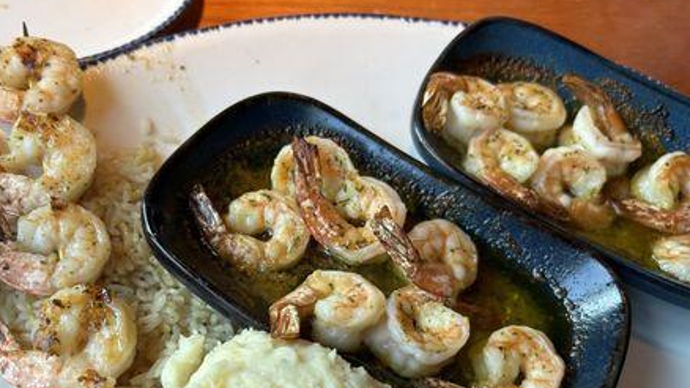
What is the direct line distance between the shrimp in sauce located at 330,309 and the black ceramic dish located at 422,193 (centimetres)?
8.4 cm
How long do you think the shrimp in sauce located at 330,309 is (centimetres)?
4.0 cm
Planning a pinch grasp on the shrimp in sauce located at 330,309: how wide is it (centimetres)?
2.7 cm
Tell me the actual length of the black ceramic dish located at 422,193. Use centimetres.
18.6 cm
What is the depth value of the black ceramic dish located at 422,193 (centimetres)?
49.5 cm
